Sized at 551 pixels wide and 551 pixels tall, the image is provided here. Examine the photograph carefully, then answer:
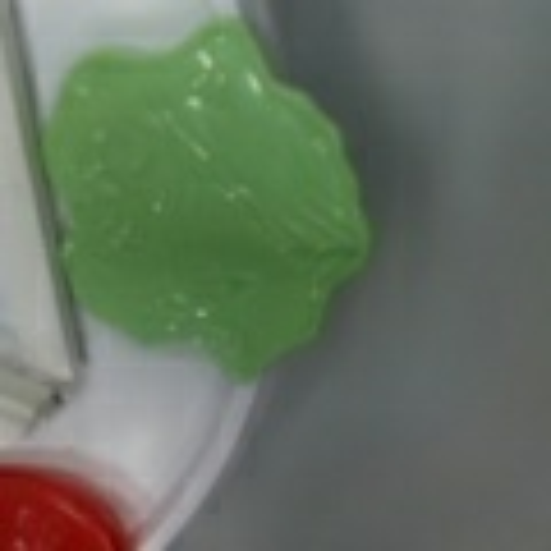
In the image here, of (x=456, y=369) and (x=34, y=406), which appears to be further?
(x=456, y=369)

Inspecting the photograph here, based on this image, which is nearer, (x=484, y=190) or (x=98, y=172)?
(x=98, y=172)

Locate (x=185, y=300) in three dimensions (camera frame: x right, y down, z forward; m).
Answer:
(-0.025, 0.001, 0.154)

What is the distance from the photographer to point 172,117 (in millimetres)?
139

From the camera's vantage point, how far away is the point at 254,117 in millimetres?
135

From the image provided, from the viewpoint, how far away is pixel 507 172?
0.237 metres

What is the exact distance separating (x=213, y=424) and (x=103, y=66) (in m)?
0.087

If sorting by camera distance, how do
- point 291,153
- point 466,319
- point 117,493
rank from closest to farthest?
point 291,153 < point 117,493 < point 466,319

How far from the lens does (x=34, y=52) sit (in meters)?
0.143

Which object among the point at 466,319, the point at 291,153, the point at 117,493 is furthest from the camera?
the point at 466,319

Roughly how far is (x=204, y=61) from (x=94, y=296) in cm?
5.9

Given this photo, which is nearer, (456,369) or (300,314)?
(300,314)

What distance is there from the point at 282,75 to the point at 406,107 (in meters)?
0.102

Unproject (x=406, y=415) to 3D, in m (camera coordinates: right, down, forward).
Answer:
(0.043, 0.047, 0.276)

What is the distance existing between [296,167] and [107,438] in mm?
91

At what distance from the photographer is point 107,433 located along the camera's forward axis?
181 millimetres

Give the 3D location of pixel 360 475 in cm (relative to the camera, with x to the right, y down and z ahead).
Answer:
(2.6, 7.3, 28.7)

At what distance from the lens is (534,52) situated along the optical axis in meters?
0.219

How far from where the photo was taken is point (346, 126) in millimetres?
235

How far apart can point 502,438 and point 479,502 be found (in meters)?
0.032

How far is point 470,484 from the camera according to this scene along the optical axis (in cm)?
28.5

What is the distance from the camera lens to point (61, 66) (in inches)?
5.66

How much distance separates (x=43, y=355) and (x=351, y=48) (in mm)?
135
